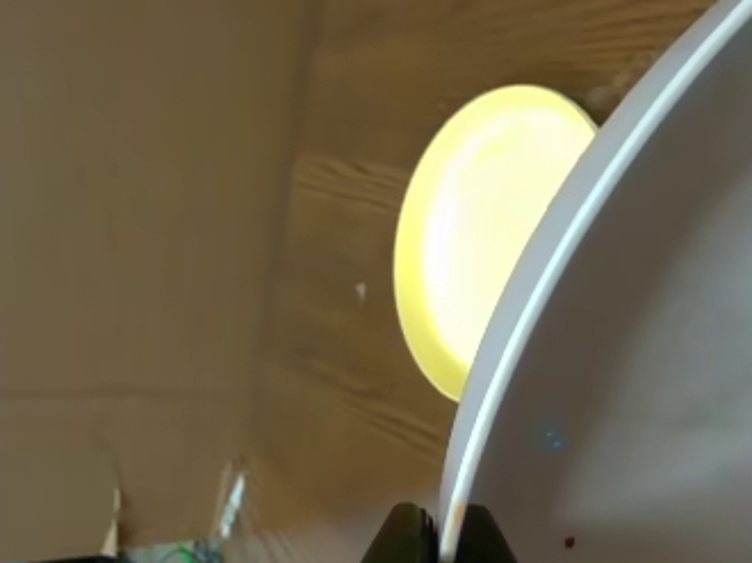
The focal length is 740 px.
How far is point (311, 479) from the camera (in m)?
0.62
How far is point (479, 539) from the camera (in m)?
0.08
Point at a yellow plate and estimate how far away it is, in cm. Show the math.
Location: (500, 156)
Endpoints: (407, 339), (538, 86)
Span in pixels = √((538 - 407)² + (339 - 86)²) = 285 px
True span ≈ 18.1 cm
Distance = focal length × true span / span in pixels = 740 × 18.1 / 285 = 47.0 cm
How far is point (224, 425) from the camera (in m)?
0.70
